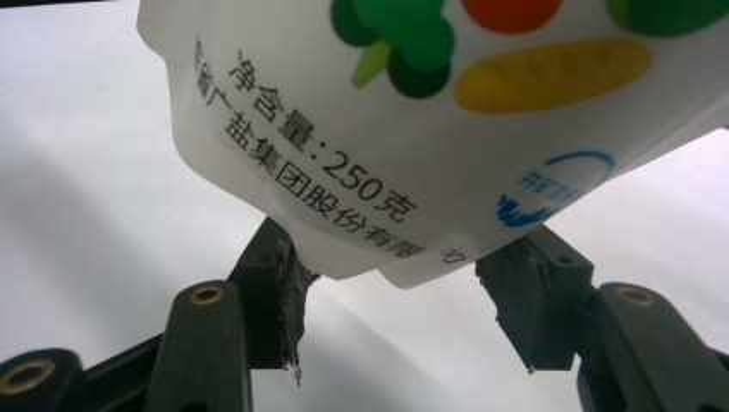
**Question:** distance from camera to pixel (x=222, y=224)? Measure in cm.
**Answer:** 16.5 centimeters

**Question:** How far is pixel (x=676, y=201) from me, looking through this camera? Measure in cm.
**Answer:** 23.5 centimeters

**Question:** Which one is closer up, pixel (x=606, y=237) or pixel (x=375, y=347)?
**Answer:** pixel (x=375, y=347)

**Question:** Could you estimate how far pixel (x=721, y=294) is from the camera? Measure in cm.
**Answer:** 18.0 centimeters

